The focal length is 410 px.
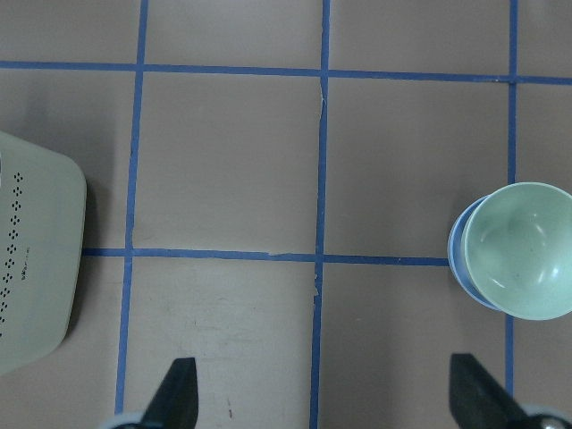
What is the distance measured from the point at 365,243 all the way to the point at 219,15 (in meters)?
0.35

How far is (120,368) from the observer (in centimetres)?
51.0

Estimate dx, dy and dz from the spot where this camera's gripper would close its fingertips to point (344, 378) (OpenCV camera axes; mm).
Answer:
(55, 145, 349)

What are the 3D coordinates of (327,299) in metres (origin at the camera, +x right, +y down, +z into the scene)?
(0.047, 0.107, 0.514)

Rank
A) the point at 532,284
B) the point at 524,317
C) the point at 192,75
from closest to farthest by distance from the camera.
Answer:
1. the point at 524,317
2. the point at 532,284
3. the point at 192,75

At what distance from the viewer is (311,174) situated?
1.716 ft

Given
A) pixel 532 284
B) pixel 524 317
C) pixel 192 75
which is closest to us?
pixel 524 317

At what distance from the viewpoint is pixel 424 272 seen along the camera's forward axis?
20.36 inches

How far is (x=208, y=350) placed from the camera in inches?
20.11

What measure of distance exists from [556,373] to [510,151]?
0.28 meters

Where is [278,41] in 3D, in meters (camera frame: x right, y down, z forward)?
(-0.015, -0.222, 0.533)

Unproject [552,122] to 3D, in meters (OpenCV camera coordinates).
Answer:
(0.336, -0.116, 0.527)

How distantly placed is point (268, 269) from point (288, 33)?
0.998 feet

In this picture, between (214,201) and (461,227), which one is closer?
(461,227)

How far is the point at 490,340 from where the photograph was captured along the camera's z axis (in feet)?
1.68

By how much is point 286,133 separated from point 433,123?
18.7cm

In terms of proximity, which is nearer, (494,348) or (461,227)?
(461,227)

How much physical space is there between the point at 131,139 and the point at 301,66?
9.31 inches

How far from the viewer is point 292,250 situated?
51.8 centimetres

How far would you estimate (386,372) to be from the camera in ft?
1.67

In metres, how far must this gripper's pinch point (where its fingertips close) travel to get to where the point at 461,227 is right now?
0.36

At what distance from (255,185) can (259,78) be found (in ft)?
0.46

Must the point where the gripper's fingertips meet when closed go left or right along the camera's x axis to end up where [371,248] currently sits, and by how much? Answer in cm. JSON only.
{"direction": "right", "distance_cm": 9.0}

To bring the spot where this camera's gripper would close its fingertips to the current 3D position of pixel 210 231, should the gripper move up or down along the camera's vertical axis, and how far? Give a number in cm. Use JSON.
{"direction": "up", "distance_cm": 3.6}

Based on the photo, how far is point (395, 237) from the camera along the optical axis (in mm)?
519

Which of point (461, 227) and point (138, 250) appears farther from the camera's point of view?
point (138, 250)

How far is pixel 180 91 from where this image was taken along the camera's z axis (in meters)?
0.53
